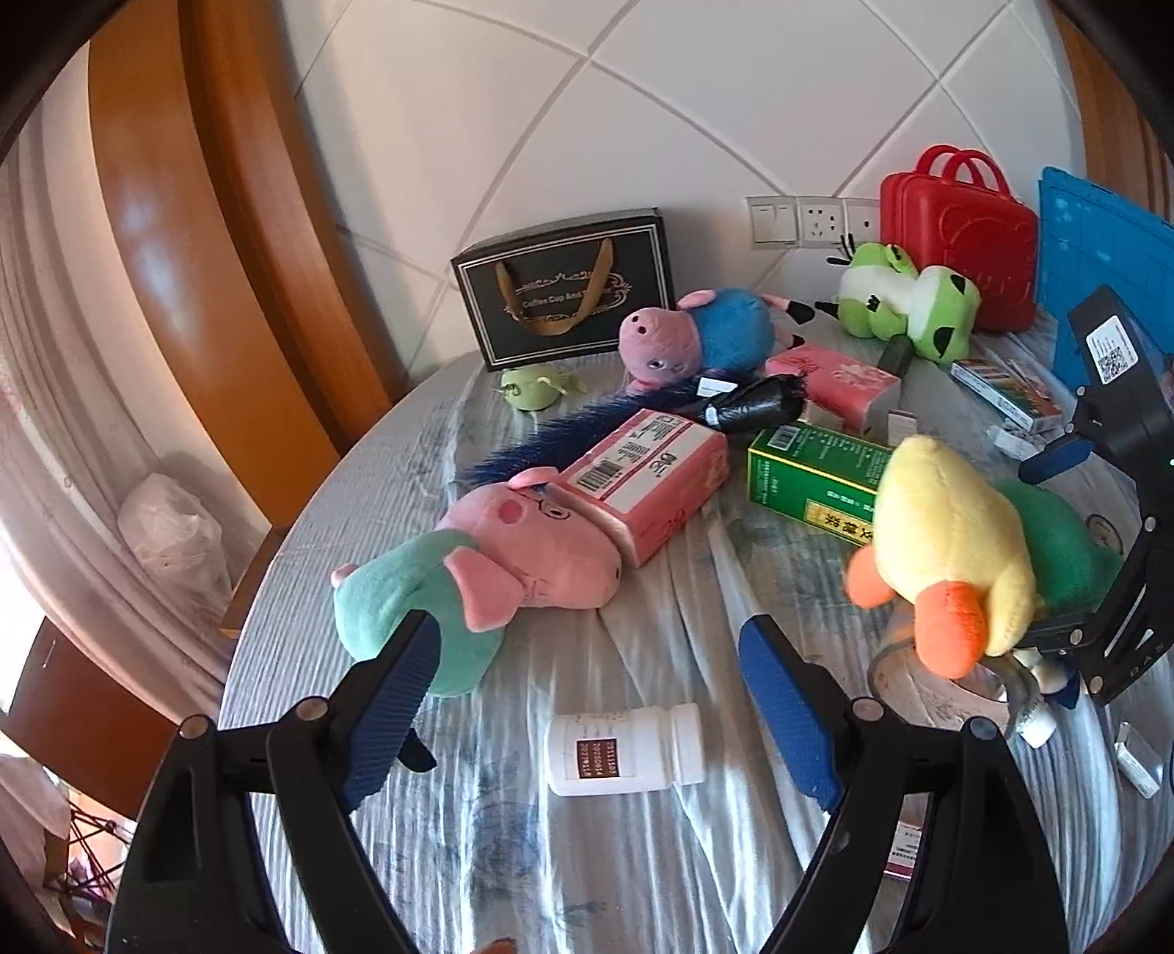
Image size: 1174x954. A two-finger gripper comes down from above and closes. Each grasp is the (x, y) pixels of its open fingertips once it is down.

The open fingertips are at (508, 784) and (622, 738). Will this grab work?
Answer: No

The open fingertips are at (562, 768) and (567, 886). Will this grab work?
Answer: No

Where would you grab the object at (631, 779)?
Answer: [[627, 704], [632, 813]]

